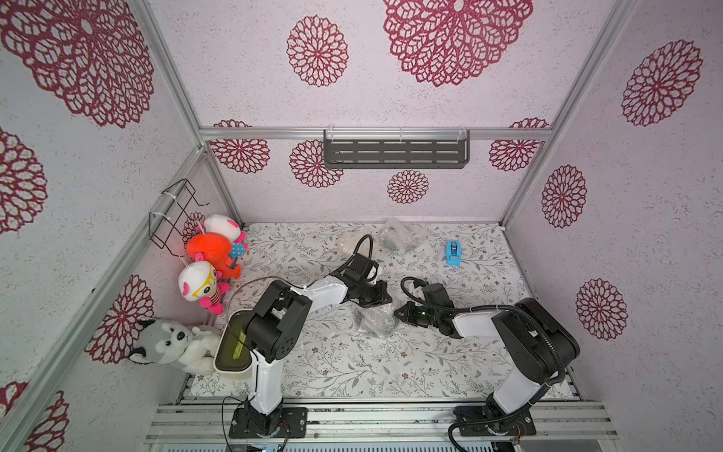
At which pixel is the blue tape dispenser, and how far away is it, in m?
(453, 249), 1.098 m
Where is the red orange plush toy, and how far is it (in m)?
(212, 248), 0.904 m
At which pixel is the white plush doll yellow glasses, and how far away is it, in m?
(198, 281), 0.816 m
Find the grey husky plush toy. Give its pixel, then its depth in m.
(194, 350), 0.779 m
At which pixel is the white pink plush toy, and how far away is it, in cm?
(224, 225), 96.3 cm
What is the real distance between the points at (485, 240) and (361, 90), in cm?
76.7
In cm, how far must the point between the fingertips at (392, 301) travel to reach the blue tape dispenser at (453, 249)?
35.5
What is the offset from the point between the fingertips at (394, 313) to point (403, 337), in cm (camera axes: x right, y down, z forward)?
2.7, 6.8, -3.7
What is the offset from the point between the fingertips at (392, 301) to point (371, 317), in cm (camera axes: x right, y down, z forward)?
-6.9, 4.4, -3.1
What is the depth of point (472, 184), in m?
1.136
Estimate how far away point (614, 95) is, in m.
0.739
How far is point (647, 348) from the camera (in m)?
0.667
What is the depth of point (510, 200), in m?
1.192
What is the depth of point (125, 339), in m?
0.681
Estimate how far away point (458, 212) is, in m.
1.257
